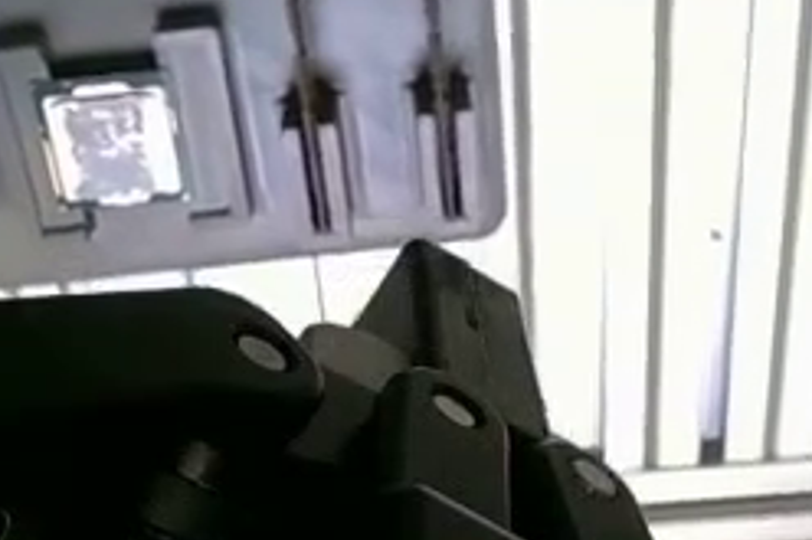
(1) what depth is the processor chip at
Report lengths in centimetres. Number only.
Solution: 34.9
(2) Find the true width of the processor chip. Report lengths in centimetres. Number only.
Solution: 3.5
